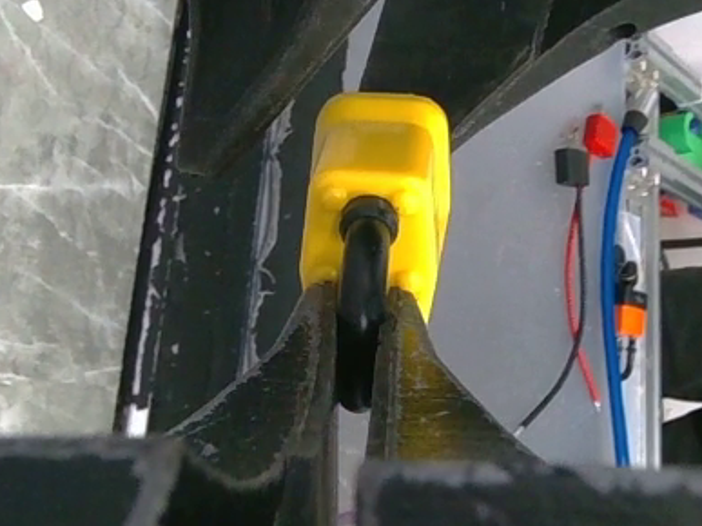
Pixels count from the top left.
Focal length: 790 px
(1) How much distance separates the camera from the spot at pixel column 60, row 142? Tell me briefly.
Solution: 15.0 inches or so.
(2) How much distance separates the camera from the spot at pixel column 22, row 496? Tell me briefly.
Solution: Around 1.4 inches.
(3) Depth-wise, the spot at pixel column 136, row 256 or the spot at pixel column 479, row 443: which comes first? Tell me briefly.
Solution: The spot at pixel column 479, row 443 is nearer.
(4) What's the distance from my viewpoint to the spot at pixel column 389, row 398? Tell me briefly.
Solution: It's about 3.7 inches away.
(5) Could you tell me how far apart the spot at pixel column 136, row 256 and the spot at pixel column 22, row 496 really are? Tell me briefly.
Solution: I'd say 15.1 inches.
